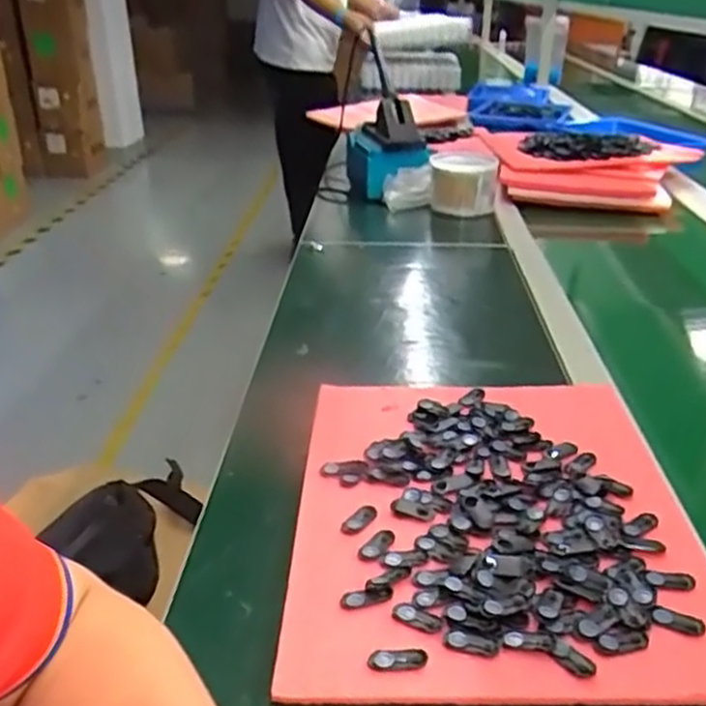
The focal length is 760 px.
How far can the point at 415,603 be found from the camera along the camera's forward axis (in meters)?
0.432

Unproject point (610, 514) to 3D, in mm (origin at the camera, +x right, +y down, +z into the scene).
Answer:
(174, 108, 492)

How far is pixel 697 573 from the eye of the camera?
439 mm

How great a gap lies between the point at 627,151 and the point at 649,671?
120.1cm

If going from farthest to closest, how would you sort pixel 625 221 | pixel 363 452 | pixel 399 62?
pixel 399 62, pixel 625 221, pixel 363 452

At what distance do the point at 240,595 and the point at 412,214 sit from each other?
0.913m

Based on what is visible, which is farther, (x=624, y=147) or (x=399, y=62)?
(x=399, y=62)

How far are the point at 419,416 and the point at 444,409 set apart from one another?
0.93 inches

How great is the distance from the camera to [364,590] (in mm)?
444

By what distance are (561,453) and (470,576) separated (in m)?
0.166

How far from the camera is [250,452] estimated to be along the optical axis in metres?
0.608

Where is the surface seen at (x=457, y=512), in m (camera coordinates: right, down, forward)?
(0.072, 0.109, 0.507)

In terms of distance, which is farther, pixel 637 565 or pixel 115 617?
pixel 637 565

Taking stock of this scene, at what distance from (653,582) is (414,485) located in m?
0.176

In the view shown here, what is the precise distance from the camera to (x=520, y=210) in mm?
1247

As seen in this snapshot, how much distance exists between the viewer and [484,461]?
562 mm

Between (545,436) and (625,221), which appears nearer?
(545,436)

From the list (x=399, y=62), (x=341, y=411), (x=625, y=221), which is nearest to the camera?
(x=341, y=411)

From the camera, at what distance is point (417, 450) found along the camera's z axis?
0.579 metres

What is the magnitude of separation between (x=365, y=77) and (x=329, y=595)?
241.1 centimetres

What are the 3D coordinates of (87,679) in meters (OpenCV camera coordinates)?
(-0.114, 0.140, 0.324)

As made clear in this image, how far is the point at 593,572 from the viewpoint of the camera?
17.53 inches

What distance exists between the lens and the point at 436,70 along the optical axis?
8.385 feet
